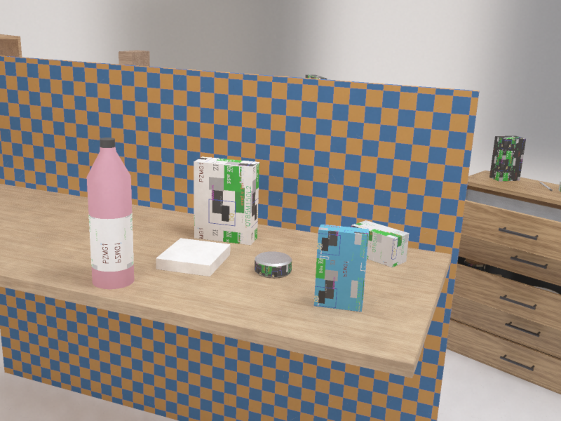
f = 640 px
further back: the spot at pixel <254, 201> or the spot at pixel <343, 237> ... The spot at pixel <254, 201>
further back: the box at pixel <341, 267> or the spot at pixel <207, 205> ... The spot at pixel <207, 205>
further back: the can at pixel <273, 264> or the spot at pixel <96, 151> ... The spot at pixel <96, 151>
